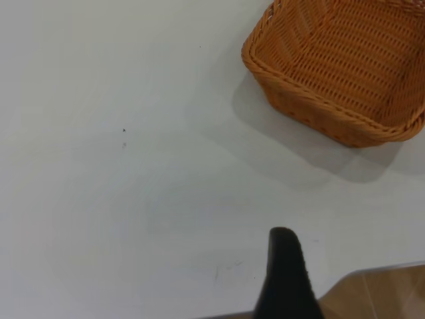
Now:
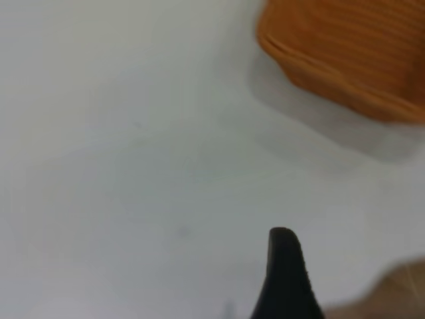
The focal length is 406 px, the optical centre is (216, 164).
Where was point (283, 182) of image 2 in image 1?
[264, 192]
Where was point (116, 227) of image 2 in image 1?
[102, 219]
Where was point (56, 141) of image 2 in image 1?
[56, 138]
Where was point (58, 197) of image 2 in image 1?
[51, 187]
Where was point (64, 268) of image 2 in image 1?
[47, 253]
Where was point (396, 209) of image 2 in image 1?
[367, 225]
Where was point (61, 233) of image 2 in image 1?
[49, 221]
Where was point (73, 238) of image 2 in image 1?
[59, 226]
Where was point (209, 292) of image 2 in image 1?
[184, 286]
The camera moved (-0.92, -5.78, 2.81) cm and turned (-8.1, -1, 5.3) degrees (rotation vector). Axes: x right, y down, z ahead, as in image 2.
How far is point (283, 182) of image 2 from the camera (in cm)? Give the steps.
Same point in image 1: (264, 192)
Lens distortion: small
With the camera's turn undone = (264, 192) rotated by (8.1, 1, -5.3) degrees = (271, 130)
Disparity in y = 130 - 182 = -52 px
Pixels from centre = 130 - 164 = -34 px
Depth = (focal length × move down - pixels from centre × move ahead) / disparity = (406 × (-5.78) - (-34) × 2.81) / (-52) = (-2346.68 - (-95.54)) / (-52) = -2251.14 / (-52) = 43.3 cm
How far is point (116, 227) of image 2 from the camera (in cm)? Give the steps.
Same point in image 1: (102, 219)
Lens distortion: small
With the camera's turn undone = (102, 219) rotated by (8.1, 1, -5.3) degrees = (114, 171)
Disparity in y = 171 - 227 = -56 px
Pixels from centre = 171 - 164 = 7 px
Depth = (focal length × move down - pixels from centre × move ahead) / disparity = (406 × (-5.78) - 7 × 2.81) / (-56) = (-2346.68 - 19.67) / (-56) = -2366.35 / (-56) = 42.3 cm
